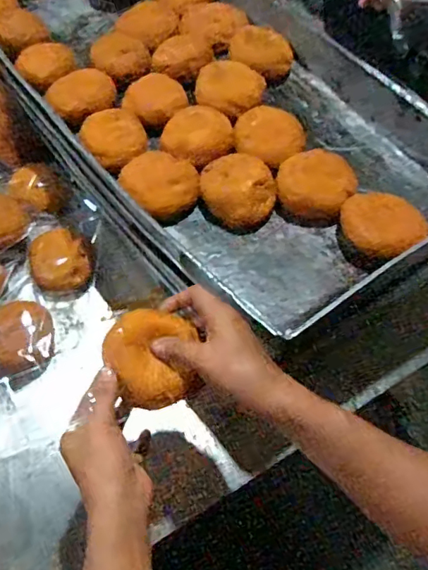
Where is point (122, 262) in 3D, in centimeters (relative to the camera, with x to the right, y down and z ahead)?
(-14.1, -3.5, 76.2)

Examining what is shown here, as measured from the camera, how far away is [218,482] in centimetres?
61.9

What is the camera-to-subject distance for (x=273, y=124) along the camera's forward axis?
0.690 m

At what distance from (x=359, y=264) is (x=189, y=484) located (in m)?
0.331

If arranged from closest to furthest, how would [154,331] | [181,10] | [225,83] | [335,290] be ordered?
[154,331] → [335,290] → [225,83] → [181,10]

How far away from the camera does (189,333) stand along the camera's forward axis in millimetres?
494

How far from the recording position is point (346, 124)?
748 millimetres

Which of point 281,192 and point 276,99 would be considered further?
point 276,99

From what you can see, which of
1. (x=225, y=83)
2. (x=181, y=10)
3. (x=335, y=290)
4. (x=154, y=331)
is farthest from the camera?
(x=181, y=10)

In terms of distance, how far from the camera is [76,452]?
42.7cm

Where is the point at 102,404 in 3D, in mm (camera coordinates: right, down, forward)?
(-99, 106, 438)

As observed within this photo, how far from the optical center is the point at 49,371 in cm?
64.9

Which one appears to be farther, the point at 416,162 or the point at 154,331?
the point at 416,162

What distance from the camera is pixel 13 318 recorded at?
2.103 feet

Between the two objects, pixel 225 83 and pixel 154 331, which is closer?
pixel 154 331

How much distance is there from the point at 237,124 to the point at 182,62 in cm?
13.7

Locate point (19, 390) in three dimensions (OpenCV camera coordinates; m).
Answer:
(-0.254, 0.137, 0.630)

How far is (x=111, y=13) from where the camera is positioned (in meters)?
0.839

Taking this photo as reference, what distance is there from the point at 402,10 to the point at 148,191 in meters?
0.413

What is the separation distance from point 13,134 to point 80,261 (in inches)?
9.75

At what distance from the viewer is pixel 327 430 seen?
0.433 m

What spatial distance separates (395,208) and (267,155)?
17.0 cm

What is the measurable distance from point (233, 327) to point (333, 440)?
12.4 centimetres
